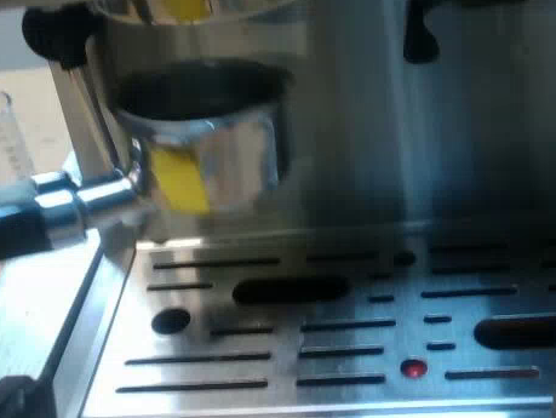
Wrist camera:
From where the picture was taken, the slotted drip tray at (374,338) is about 12.6 in away.
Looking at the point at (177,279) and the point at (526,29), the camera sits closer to the point at (526,29).
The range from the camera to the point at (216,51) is 13.2 in.
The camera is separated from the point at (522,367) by 11.6 in.
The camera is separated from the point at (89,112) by 13.6 in.
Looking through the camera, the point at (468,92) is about 13.2 in away.
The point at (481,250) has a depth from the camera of 14.0 in.
